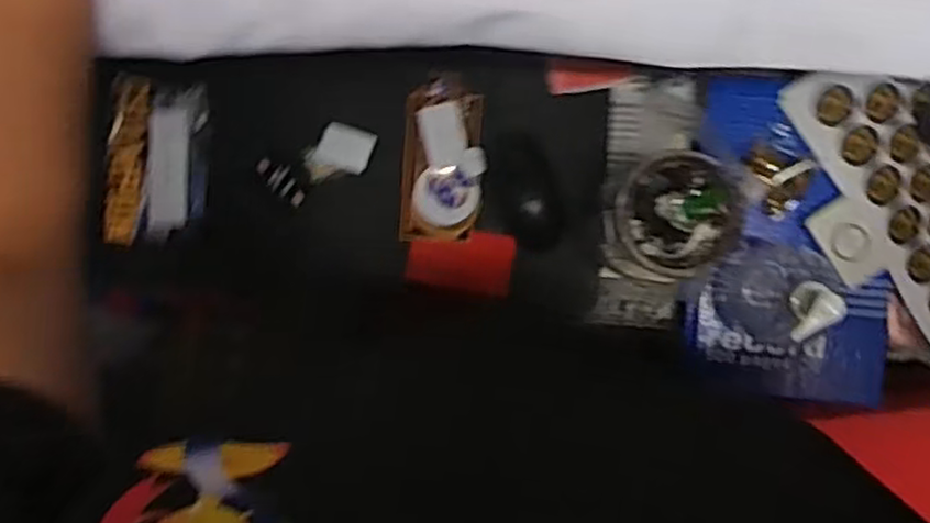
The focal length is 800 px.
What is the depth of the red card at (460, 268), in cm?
76.8
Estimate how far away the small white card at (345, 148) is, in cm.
78.0
